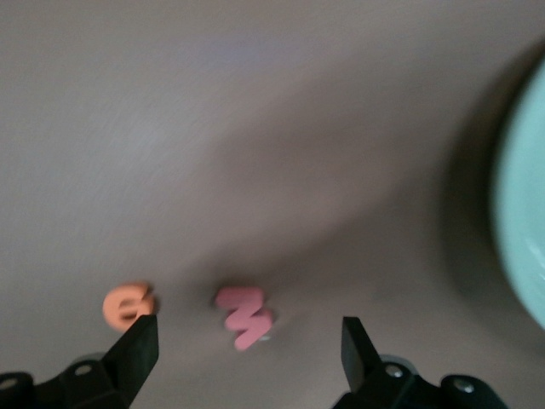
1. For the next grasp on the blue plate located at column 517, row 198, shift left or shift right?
To grasp the blue plate located at column 517, row 198, the jaws have to slide right.
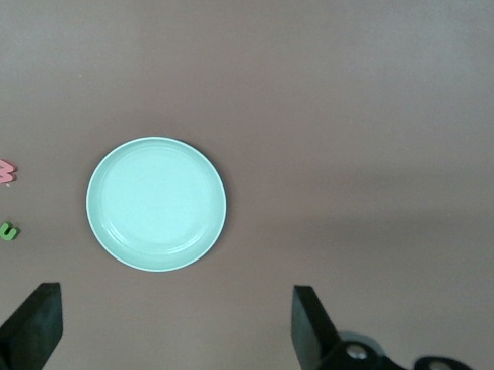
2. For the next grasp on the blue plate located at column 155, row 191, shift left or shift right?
To grasp the blue plate located at column 155, row 191, the jaws have to slide left.
